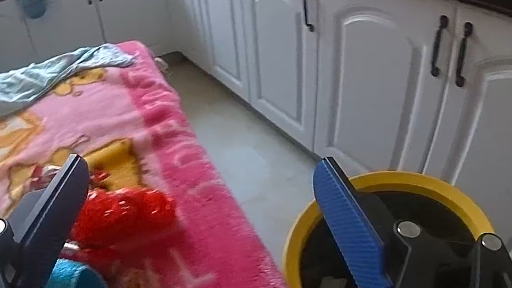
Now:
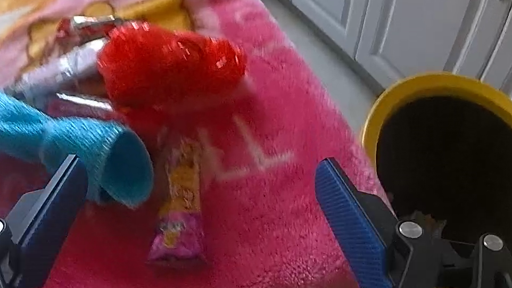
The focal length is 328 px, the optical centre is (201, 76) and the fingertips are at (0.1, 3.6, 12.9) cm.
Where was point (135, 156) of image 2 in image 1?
[95, 284]
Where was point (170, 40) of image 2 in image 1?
[112, 203]
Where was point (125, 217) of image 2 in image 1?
out of view
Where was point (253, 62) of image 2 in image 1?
[186, 201]
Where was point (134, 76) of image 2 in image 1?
[89, 230]
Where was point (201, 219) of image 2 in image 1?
out of view
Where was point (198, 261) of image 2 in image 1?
out of view
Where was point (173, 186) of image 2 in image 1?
out of view
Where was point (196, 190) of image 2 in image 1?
out of view
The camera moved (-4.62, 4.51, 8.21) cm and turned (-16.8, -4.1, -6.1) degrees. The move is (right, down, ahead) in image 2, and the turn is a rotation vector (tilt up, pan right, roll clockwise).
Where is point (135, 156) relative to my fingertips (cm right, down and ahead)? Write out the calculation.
Match in image 1: (95, 284)
Lens distortion: too large to triangulate
Depth ≈ 18.6 cm
Right of the camera ≈ -3.9 cm
Down from the camera ≈ 4.8 cm
From the fingertips = (right, down, depth) − fingertips = (-3.9, 4.8, 18.6) − (0.1, 3.6, 12.9) = (-4.0, 1.2, 5.7) cm
Between the fingers? no
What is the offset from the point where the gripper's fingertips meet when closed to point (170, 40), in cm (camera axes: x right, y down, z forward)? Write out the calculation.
Match in image 1: (112, 203)
Lens distortion: too large to triangulate
Depth ≈ 21.3 cm
Right of the camera = (x − centre x) × depth ÷ focal length = (170 − 201) × 21.3 ÷ 328 = -2.0 cm
Down from the camera = (y − centre y) × depth ÷ focal length = (40 − 76) × 21.3 ÷ 328 = -2.3 cm
From the fingertips = (right, down, depth) − fingertips = (-2.0, -2.3, 21.3) − (0.1, 3.6, 12.9) = (-2.1, -5.9, 8.4) cm
Between the fingers? no
